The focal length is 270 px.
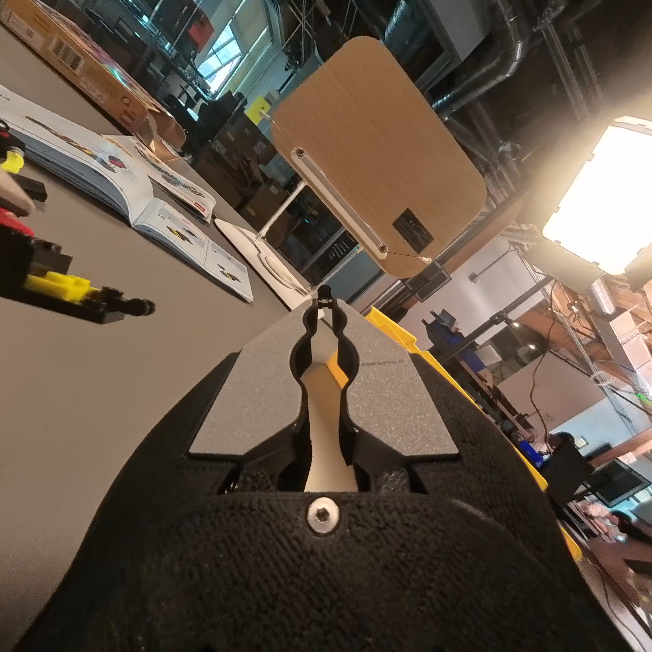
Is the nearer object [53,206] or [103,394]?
[103,394]

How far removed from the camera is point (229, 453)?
2.55 inches

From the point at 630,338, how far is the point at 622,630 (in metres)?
4.79

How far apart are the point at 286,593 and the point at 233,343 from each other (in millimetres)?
218

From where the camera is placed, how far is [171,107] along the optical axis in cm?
352.4

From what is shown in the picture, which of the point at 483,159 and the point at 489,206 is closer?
the point at 483,159

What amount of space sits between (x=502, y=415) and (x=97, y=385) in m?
2.96

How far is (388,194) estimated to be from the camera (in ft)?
1.49

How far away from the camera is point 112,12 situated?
114.70 inches

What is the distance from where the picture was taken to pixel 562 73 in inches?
83.80

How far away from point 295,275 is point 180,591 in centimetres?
59.6

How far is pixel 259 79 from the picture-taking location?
482.9cm

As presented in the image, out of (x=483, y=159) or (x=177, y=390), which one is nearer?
(x=177, y=390)

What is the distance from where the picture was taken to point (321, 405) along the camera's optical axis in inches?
11.43

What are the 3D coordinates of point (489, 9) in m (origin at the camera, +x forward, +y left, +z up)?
(1.998, -1.194, 2.312)

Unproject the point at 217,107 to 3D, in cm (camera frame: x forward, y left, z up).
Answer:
(327.4, 129.5, 261.6)

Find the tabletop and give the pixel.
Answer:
(106, 370)

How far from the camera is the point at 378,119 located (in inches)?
17.24
